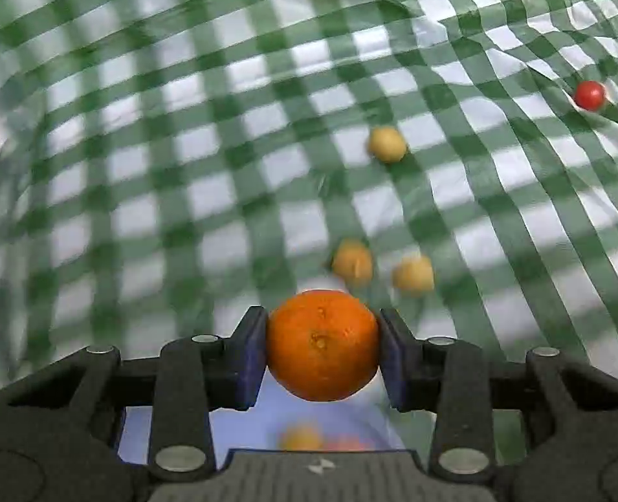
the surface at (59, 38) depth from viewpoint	39.5 cm
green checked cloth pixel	(273, 28)
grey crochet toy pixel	grey crochet toy not visible
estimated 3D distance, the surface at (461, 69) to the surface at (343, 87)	11.7 cm
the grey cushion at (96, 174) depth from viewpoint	not visible
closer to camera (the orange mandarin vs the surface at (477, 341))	the orange mandarin
